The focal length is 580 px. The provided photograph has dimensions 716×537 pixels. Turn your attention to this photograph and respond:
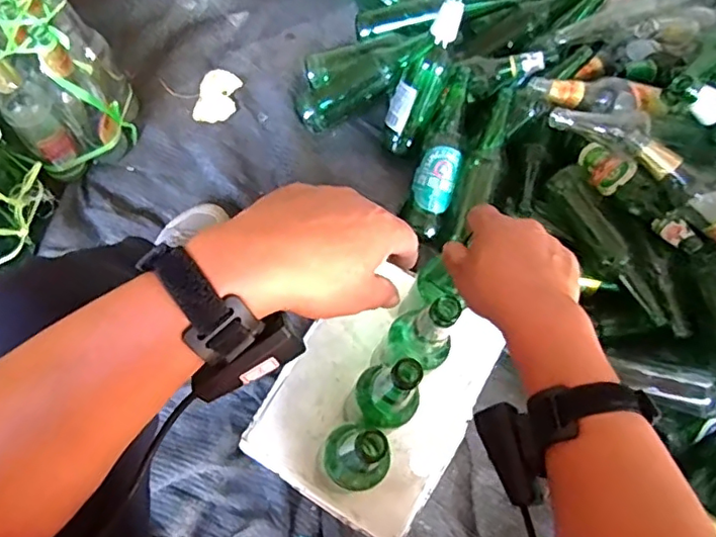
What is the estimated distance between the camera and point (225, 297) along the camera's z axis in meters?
0.291

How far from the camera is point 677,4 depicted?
37.72 inches

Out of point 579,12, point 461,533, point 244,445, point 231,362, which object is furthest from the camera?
point 579,12

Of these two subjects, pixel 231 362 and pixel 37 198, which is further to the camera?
pixel 37 198

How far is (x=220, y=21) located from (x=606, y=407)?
94.9 centimetres

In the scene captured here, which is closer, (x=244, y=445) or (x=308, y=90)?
(x=244, y=445)

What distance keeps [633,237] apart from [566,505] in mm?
645

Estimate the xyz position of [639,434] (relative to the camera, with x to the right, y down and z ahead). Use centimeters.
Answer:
(16.4, 9.7, 34.9)

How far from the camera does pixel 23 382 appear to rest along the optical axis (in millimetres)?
272

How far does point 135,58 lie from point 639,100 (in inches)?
31.76

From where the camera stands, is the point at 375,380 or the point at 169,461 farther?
the point at 169,461

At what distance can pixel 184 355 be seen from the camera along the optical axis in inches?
11.86

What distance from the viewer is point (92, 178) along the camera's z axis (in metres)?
0.918

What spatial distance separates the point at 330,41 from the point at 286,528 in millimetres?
816

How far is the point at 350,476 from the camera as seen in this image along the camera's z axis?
55.4cm

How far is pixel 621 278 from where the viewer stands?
0.853m

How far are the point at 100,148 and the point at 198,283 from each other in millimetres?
708

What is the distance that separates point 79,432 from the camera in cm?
27.9

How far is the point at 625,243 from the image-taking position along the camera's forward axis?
0.869 metres

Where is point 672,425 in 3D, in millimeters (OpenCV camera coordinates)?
(445, 225, 854)

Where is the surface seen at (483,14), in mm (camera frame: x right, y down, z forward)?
(208, -425, 1004)

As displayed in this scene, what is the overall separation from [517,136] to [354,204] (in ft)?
2.228

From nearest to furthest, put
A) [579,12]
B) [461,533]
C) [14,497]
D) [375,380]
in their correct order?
[14,497] < [375,380] < [461,533] < [579,12]
